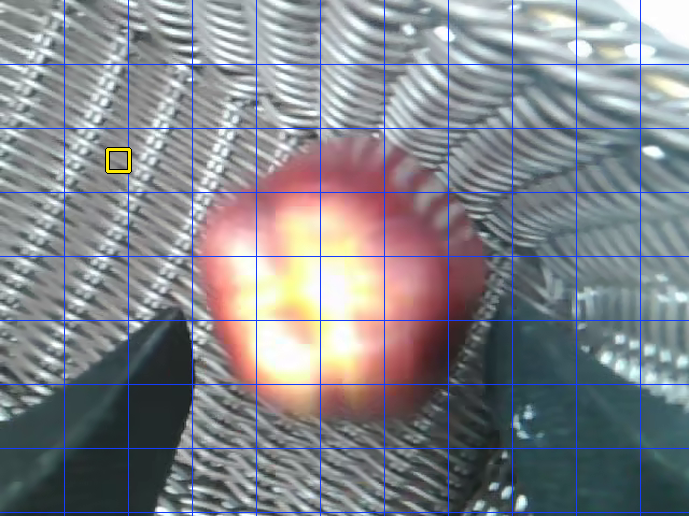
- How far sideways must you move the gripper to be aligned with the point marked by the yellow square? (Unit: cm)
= 7.7 to the left
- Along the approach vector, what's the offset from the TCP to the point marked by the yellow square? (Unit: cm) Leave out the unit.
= 8.5
